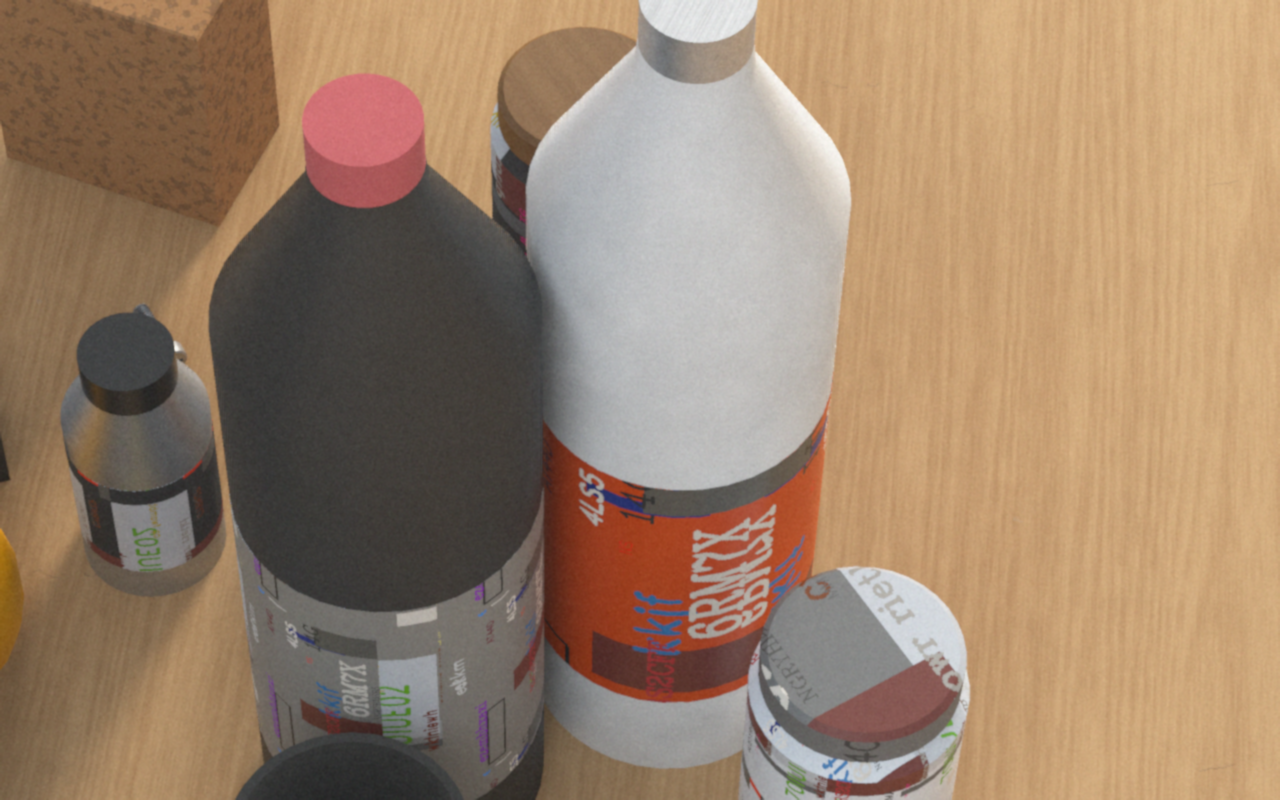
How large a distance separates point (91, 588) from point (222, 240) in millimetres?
148

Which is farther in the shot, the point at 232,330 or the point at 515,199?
the point at 515,199

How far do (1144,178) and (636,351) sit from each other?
0.373m

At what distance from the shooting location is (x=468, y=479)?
37.62 inches

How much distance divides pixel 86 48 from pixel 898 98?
0.965 ft

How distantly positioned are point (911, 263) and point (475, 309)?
1.195 feet

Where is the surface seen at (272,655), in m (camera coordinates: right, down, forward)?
(-0.105, 0.073, 1.040)

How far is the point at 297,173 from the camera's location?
50.53 inches

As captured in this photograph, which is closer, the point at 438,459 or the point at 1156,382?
the point at 438,459

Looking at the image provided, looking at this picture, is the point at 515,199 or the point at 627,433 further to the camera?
the point at 515,199

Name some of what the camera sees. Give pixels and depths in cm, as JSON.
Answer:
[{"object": "bottle", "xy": [142, 459], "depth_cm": 111.9}]

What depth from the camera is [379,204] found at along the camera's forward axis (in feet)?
2.942

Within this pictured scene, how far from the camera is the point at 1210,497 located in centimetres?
121.0

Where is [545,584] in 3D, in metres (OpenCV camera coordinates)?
(-0.029, 0.056, 1.100)

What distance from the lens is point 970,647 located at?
117.3 centimetres

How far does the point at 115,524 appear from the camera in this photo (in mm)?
1146

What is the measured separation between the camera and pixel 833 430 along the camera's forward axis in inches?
48.14

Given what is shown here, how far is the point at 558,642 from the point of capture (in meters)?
1.115
